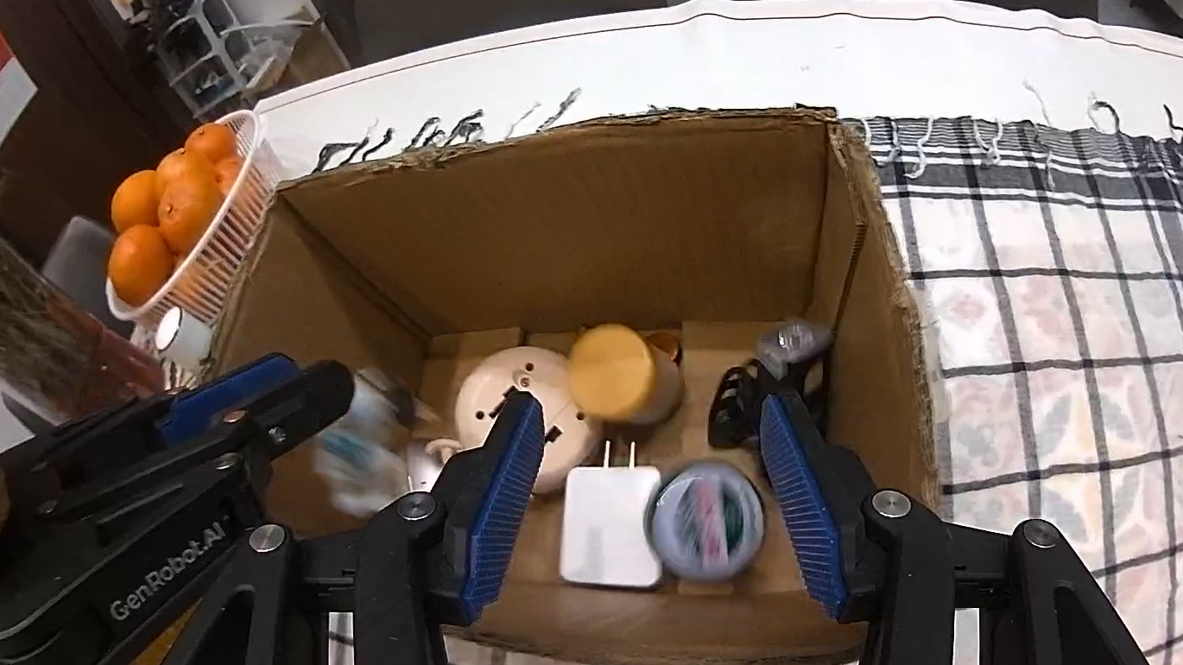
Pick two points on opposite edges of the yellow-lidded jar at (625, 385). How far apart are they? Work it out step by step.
Real size ≈ 4.3 cm
Edges: (625, 326), (625, 426)
Size in pixels = 426 − 326 = 100 px
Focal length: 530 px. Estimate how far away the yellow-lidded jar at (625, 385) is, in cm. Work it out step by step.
Depth = focal length × real size / size in pixels = 530 × 4.3 / 100 = 22.8 cm
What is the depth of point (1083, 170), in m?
0.294
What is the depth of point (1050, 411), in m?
0.220
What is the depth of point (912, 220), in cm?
30.1
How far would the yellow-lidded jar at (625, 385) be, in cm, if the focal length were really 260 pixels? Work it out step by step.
Depth = focal length × real size / size in pixels = 260 × 4.3 / 100 = 11.2 cm
